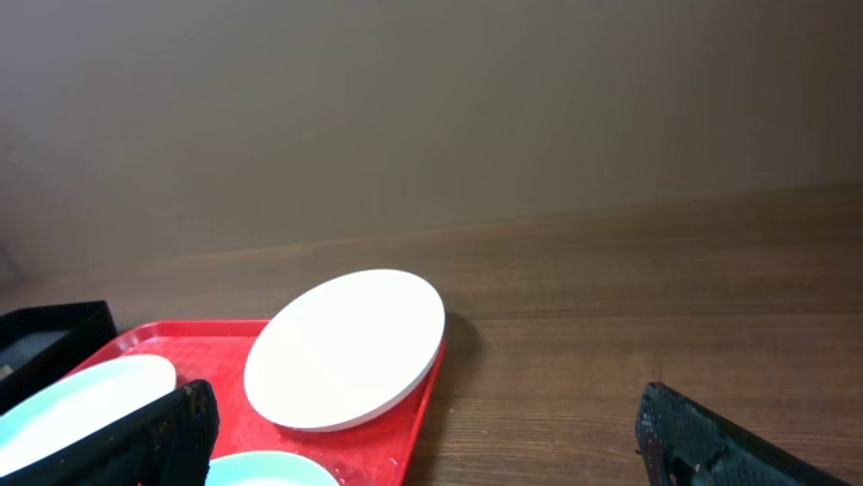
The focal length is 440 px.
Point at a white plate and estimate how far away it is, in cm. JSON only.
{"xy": [343, 353], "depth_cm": 41.0}
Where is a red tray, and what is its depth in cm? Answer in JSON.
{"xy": [364, 452], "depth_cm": 30.9}
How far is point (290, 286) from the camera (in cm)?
57.1
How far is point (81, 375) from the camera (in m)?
0.440
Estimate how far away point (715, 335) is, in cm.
34.3
